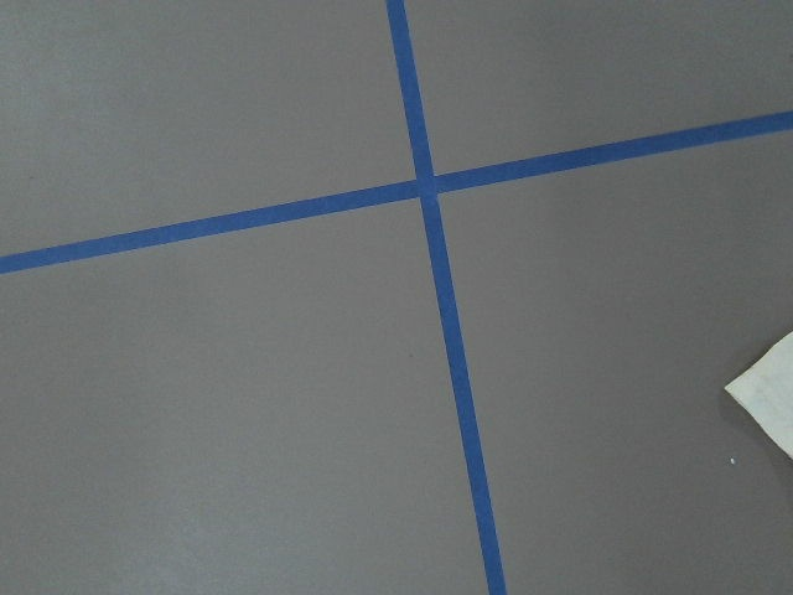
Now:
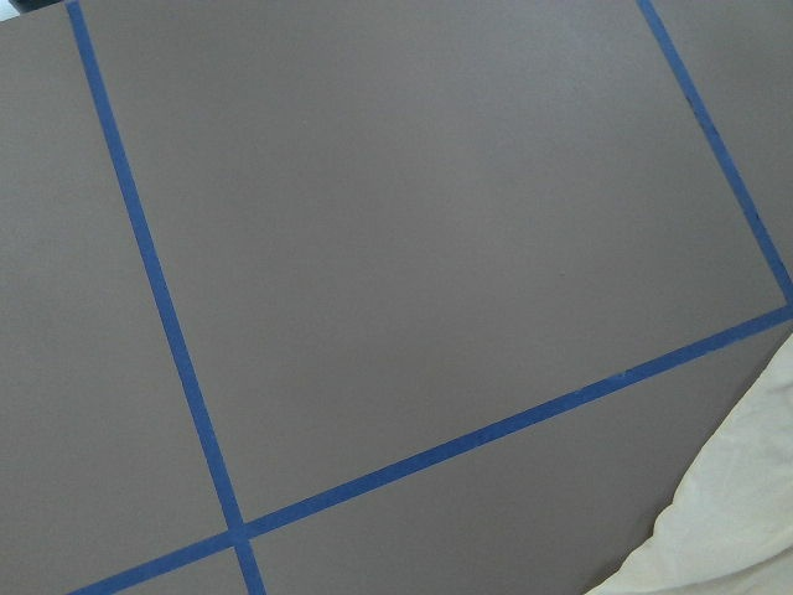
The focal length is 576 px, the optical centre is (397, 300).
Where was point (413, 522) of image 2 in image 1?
[623, 211]
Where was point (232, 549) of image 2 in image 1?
[417, 200]
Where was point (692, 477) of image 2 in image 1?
out of view
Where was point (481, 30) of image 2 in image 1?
out of view
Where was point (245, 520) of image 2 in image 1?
[436, 172]
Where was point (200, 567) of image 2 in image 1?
[380, 212]
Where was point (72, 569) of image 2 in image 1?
[246, 189]
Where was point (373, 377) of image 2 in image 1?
[611, 37]
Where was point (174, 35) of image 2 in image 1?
out of view
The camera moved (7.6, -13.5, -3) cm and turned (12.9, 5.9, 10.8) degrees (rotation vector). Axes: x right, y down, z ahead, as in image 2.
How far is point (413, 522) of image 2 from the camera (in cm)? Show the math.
In image 1: (623, 211)
Lens distortion: small
With the camera's turn undone = (623, 211) rotated by (-12.9, -5.9, -10.8) degrees = (547, 308)
Shift in y = 308 − 522 = -214 px
Pixels from centre = 308 − 300 = 8 px
Depth = (focal length × move down − pixels from centre × move ahead) / shift = (576 × (-13.5) − 8 × (-3)) / (-214) = (-7776 − (-24)) / (-214) = -7752 / (-214) = 36.2 cm
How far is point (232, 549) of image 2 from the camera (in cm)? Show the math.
In image 1: (417, 200)
Lens distortion: small
With the camera's turn undone = (417, 200) rotated by (-12.9, -5.9, -10.8) degrees = (351, 334)
Shift in y = 334 − 549 = -215 px
Pixels from centre = 334 − 300 = 34 px
Depth = (focal length × move down − pixels from centre × move ahead) / shift = (576 × (-13.5) − 34 × (-3)) / (-215) = (-7776 − (-102)) / (-215) = -7674 / (-215) = 35.7 cm
